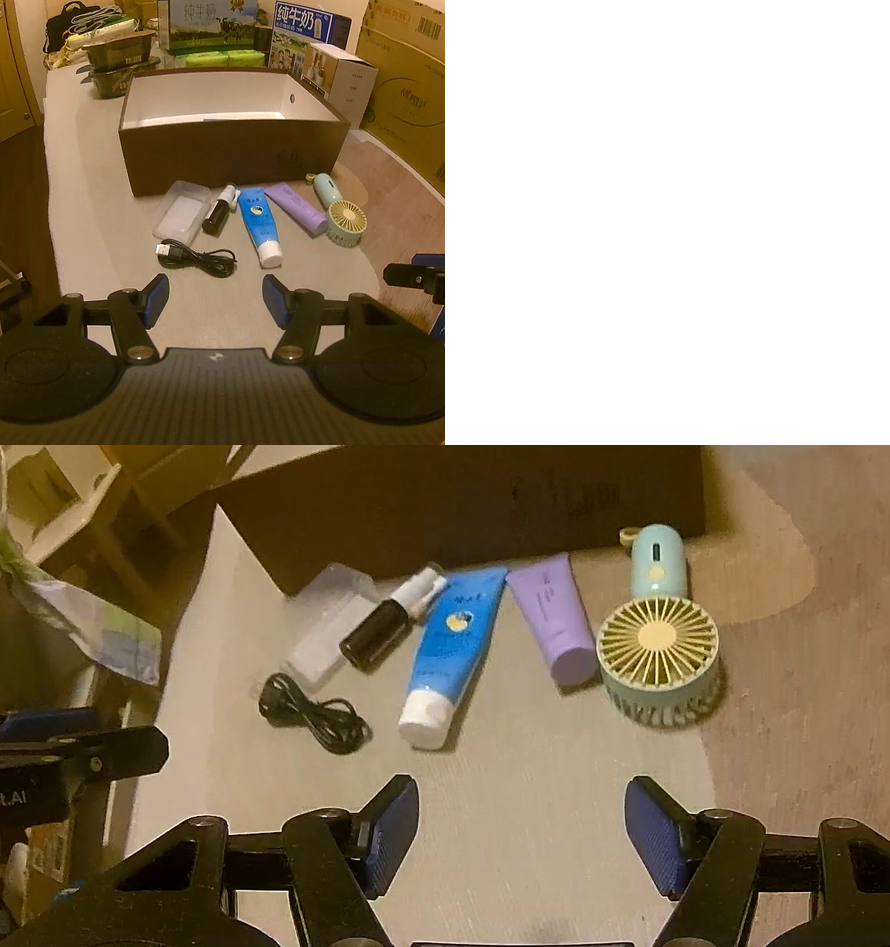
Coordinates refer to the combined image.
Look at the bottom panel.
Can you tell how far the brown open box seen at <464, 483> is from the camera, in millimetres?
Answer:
~348 millimetres
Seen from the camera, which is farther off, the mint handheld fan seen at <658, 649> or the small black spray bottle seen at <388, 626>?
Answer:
the small black spray bottle
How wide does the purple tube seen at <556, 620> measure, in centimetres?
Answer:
~3.2 centimetres
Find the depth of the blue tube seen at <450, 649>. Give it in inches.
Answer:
~13.5 inches
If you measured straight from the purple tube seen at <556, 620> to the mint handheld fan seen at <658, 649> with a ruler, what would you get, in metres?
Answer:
~0.064 metres
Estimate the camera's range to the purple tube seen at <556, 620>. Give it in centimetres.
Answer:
~31.6 centimetres
